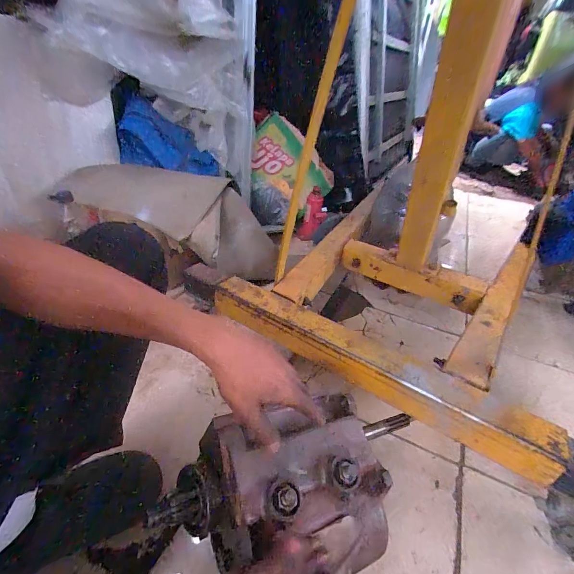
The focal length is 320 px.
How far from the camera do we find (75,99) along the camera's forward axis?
3.014 ft

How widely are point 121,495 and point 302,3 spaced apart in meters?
0.978

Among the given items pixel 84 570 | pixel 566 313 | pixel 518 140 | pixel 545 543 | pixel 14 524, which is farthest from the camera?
pixel 518 140

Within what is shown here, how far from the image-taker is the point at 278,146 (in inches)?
51.51

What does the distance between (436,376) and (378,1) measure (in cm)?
118.3

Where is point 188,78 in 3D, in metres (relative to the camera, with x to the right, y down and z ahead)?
(-0.318, -0.675, 1.033)

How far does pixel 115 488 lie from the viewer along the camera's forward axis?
1.692 ft

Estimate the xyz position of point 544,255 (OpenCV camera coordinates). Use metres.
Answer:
(0.839, -0.104, 1.040)

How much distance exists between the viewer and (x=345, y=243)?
3.297ft

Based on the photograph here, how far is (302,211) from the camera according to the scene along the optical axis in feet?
4.347

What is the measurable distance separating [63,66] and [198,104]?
367 mm

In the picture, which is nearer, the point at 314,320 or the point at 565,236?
the point at 314,320

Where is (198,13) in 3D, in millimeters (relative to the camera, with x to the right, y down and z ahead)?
(-281, -871, 1015)

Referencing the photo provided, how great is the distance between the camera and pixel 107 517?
0.489 m

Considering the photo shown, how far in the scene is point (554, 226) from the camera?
1.023 meters

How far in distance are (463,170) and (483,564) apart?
7.660ft

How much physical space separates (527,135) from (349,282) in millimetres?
2060

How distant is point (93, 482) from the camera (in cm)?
51.3

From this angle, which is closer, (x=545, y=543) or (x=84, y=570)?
(x=84, y=570)

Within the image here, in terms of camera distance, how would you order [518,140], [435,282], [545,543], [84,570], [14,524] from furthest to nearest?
[518,140], [435,282], [545,543], [84,570], [14,524]

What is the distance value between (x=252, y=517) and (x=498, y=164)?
8.714ft

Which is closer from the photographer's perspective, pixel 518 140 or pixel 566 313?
pixel 566 313

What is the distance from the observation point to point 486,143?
7.233ft
